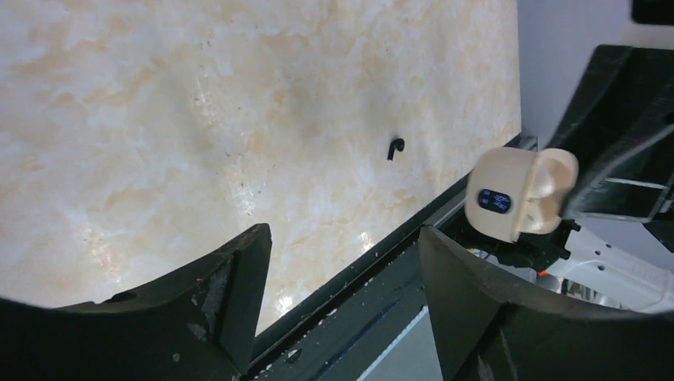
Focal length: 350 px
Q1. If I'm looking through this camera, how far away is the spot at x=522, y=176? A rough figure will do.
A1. 17 cm

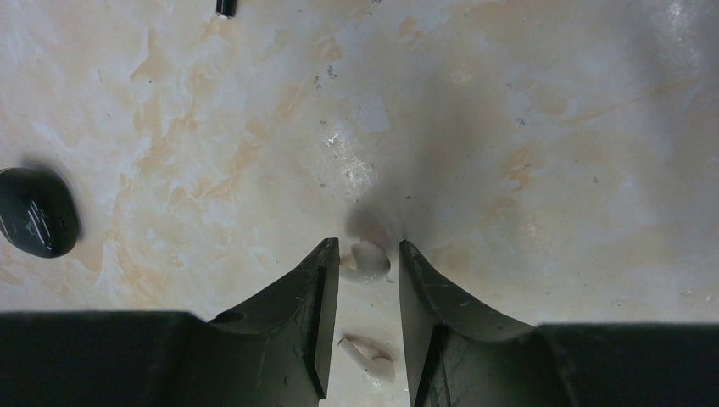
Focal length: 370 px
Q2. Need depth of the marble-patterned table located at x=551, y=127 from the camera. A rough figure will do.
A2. 12 cm

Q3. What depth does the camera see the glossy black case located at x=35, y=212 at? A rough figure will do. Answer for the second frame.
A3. 20 cm

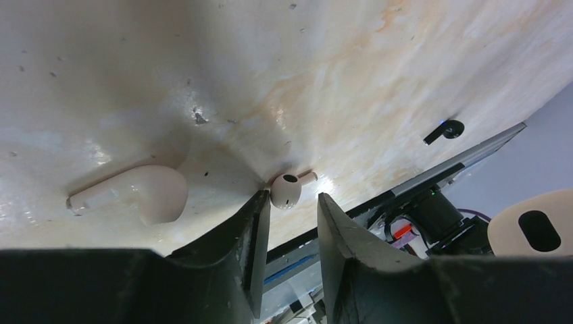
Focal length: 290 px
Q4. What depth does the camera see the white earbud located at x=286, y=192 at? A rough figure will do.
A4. 14 cm

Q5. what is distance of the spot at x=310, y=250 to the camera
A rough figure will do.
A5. 34 cm

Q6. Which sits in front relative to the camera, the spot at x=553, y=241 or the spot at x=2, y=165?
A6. The spot at x=2, y=165

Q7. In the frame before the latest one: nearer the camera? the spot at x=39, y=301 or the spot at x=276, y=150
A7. The spot at x=276, y=150

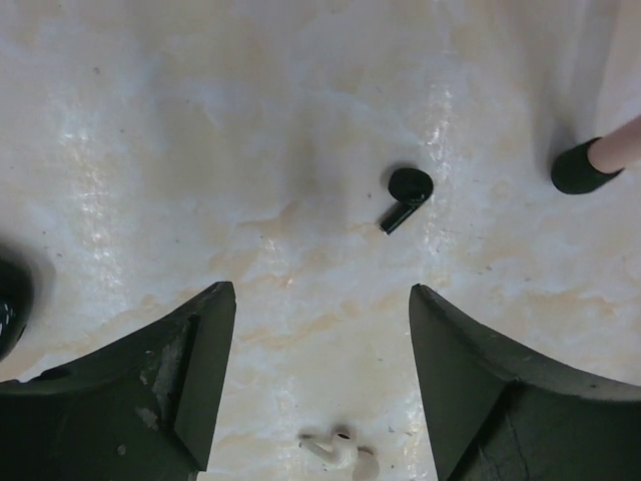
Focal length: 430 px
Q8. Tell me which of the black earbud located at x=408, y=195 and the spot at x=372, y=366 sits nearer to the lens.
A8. The black earbud located at x=408, y=195

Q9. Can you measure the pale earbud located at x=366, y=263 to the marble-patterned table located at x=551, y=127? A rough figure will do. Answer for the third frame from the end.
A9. 9 cm

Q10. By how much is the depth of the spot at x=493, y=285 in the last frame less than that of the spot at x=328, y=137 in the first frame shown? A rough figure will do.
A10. 15 cm

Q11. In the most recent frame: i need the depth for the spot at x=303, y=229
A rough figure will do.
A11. 19 cm

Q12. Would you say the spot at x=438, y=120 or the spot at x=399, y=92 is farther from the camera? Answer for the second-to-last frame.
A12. The spot at x=438, y=120

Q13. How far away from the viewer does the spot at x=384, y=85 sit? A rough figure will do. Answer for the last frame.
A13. 17 cm

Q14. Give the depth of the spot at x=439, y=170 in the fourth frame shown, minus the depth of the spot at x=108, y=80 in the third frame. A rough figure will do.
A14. 12 cm

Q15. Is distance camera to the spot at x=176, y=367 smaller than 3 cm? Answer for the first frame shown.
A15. No

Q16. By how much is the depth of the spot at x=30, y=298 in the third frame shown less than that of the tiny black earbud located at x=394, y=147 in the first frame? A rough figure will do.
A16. 39 cm

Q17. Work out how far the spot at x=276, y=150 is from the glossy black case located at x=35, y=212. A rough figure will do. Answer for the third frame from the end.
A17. 15 cm

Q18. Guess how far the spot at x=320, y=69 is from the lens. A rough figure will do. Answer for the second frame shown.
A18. 13 cm

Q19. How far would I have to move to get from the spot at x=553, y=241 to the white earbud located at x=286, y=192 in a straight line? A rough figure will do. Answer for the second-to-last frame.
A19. 12 cm

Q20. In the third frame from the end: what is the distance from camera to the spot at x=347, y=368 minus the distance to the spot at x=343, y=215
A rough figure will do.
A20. 4 cm

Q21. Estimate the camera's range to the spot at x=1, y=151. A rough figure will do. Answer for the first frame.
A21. 20 cm

